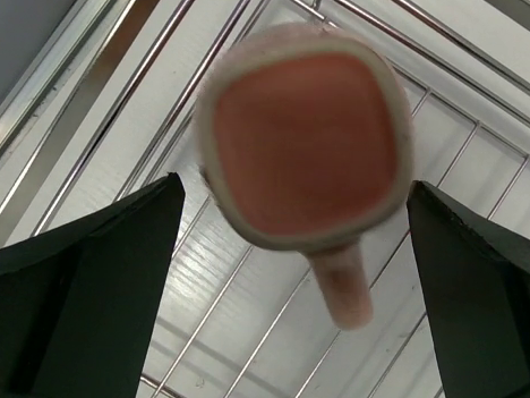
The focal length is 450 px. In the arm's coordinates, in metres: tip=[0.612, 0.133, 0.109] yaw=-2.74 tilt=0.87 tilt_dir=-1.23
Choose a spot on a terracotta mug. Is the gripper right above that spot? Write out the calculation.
Terracotta mug: at (304, 145)
Where the gripper would land: (294, 188)
Gap right in the picture: about 0.001 m
Gap up in the picture: about 0.016 m
Picture right, in the arm's axes = (cos(yaw), sin(yaw)) = (cos(-2.74), sin(-2.74)) = (-0.920, -0.391)
Picture up, in the arm's axes = (-sin(yaw), cos(yaw)) = (0.391, -0.920)
Move = gap right * picture right + gap up * picture up = 0.001 * (-0.920, -0.391) + 0.016 * (0.391, -0.920) = (0.005, -0.015) m
New position = tip + move = (0.612, 0.133) + (0.005, -0.015) = (0.617, 0.118) m
Length of the move = sqrt(0.005^2 + (-0.015)^2) = 0.016 m
Lined up (within 0.02 m)? 0.016 < 0.02, so yes
